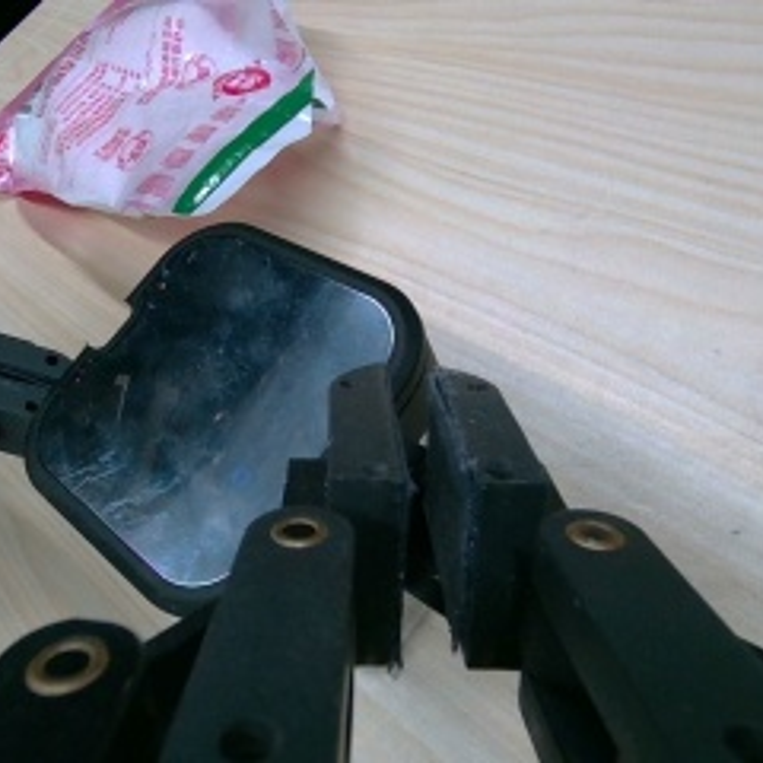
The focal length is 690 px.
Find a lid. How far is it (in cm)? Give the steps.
Pixel: (217, 430)
Edges: (96, 542), (363, 275)
Span in the image = √((363 - 96)² + (542 - 275)²) = 378 px
Real span ≈ 6.8 cm
Distance from the camera = focal length × real span / span in the image = 690 × 6.8 / 378 = 12.4 cm
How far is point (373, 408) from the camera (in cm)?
9.2
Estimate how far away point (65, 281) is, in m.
0.314
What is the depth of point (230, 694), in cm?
5.0
